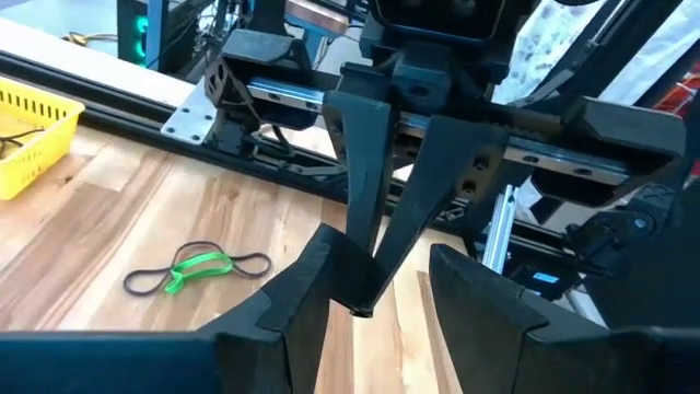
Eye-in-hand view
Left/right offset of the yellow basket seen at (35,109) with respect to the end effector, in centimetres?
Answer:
33.8 centimetres to the left, more or less.
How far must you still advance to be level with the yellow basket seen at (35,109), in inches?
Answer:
About 10.8 inches along the axis.
